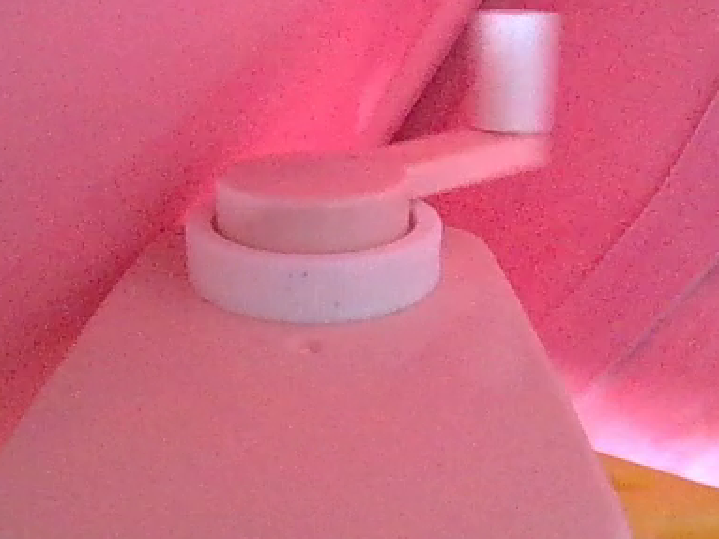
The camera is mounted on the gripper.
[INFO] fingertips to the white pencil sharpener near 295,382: 25 mm
